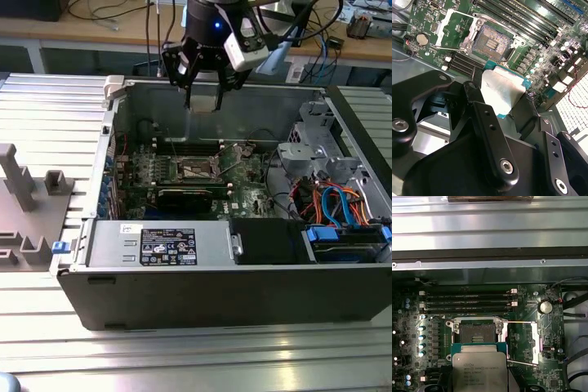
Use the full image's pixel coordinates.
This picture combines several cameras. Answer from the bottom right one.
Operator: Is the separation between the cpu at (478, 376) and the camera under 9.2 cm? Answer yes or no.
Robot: No.
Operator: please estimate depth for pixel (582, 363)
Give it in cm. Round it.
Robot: 34 cm.
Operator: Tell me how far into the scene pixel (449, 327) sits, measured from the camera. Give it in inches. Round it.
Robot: 12 in.
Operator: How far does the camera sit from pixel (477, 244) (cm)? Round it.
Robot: 34 cm.
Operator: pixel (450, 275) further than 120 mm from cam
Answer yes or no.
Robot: Yes.
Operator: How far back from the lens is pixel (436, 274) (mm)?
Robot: 256 mm.
